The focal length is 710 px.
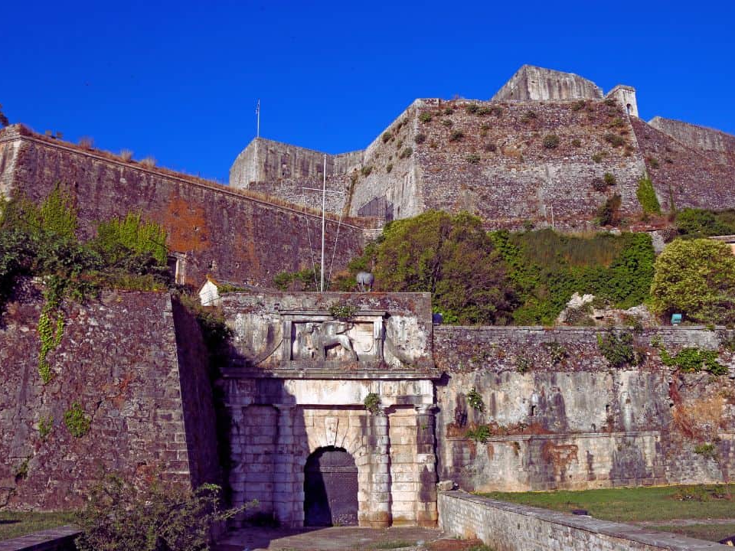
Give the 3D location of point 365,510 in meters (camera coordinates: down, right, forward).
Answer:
(5.93, -0.05, 18.02)

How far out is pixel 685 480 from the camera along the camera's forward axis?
752 inches

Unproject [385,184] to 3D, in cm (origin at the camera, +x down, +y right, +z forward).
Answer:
(-526, 104, 4131)

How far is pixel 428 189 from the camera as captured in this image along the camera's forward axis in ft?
123

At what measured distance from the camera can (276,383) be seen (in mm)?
18469

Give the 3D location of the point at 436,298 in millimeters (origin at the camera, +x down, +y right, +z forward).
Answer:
(838, 2574, 26469)

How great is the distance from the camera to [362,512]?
18.0 metres

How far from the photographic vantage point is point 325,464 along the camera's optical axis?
1864cm

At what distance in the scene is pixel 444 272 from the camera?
26937 millimetres

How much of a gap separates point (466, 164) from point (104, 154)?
62.9 ft

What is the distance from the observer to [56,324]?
13.6 m

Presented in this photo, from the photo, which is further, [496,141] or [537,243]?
[496,141]

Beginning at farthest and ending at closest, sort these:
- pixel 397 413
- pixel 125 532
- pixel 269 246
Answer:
pixel 269 246
pixel 397 413
pixel 125 532

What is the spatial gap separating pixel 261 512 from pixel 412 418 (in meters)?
4.48

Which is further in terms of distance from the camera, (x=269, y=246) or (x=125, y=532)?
(x=269, y=246)

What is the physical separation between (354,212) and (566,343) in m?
25.6

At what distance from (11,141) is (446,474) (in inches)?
767

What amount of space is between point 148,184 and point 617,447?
1992 centimetres

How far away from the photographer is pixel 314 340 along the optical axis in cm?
1886

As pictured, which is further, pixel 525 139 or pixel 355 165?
pixel 355 165

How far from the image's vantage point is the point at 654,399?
19734 mm

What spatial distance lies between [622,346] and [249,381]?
10.3 m

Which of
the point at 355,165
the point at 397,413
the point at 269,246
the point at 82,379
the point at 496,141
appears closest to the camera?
the point at 82,379
